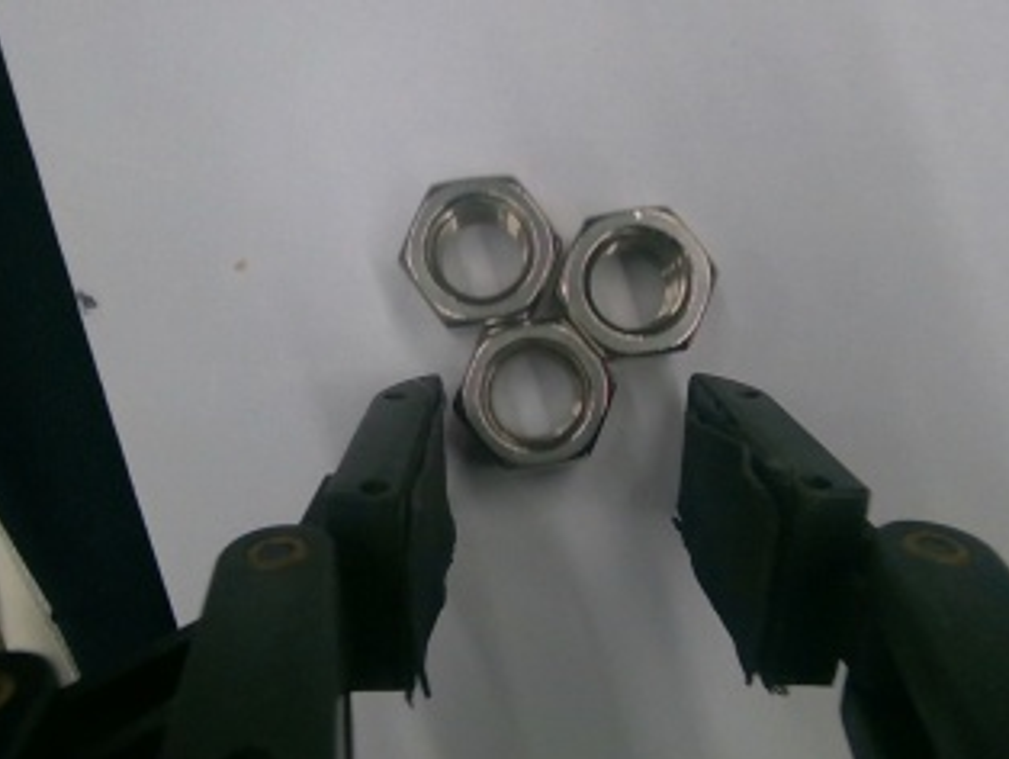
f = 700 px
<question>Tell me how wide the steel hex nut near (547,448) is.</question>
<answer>Best guess: 2.3 cm.</answer>
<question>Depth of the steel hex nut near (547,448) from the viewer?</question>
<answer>About 10.7 cm.</answer>
